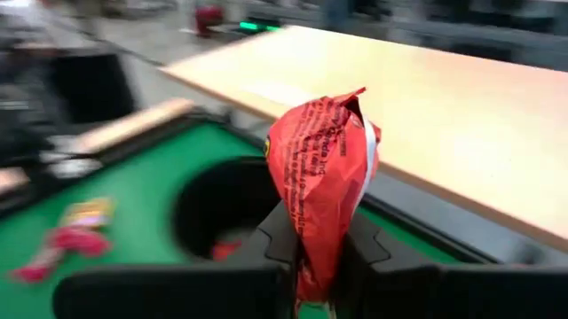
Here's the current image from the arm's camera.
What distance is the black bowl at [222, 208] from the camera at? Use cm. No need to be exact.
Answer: Estimated at 42 cm.
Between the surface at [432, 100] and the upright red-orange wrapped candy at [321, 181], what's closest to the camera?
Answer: It looks like the upright red-orange wrapped candy at [321, 181] is nearer.
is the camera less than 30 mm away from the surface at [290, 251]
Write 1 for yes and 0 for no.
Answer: 0
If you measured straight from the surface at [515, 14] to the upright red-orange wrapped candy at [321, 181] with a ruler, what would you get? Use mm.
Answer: Approximately 3099 mm.
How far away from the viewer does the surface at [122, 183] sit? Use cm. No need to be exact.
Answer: It's 57 cm away.
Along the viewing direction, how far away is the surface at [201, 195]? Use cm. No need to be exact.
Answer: Around 39 cm.
